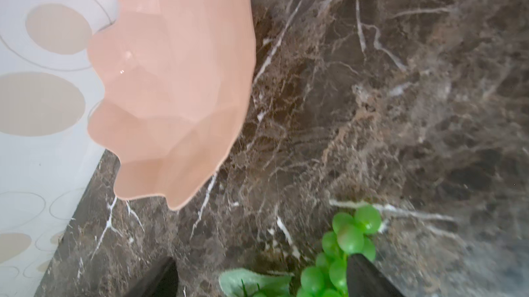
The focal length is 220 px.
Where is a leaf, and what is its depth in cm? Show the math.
Location: (238, 280)
Endpoints: (219, 282), (289, 289)
Span in the image = sqrt((289 - 219)^2 + (289 - 282)^2) = 70 px
Real span: about 7.1 cm
Depth = focal length * real span / span in the image = 220 * 7.1 / 70 = 22.3 cm
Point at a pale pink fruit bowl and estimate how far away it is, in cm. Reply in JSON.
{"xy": [171, 60], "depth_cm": 28.7}
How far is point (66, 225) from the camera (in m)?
0.49
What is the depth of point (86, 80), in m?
0.32
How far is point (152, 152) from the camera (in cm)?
27.5
